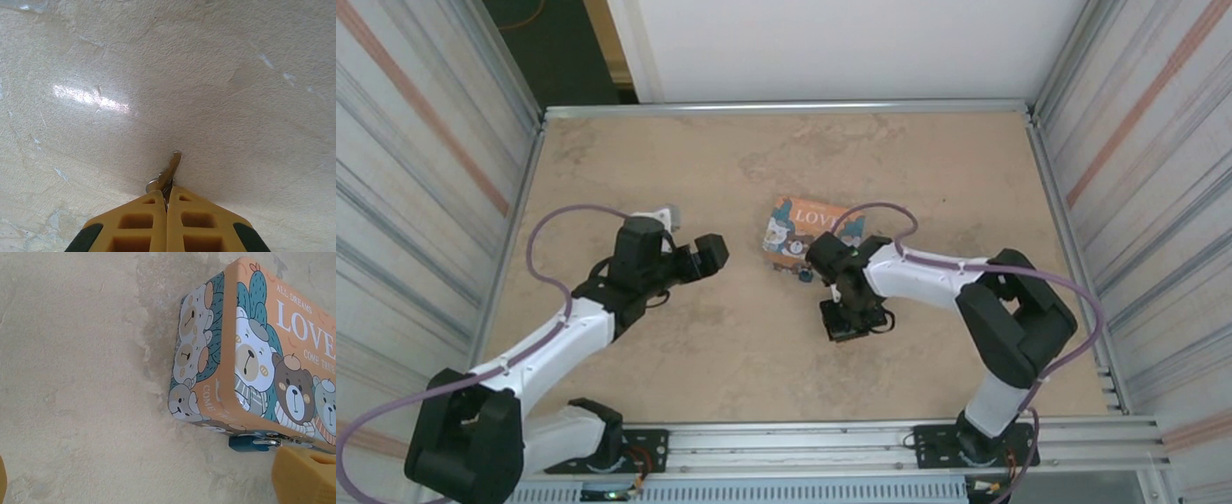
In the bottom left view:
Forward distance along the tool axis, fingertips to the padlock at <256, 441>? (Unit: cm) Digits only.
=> 12.5
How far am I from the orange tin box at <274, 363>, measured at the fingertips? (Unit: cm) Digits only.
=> 16.2
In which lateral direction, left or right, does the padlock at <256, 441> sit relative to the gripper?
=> right
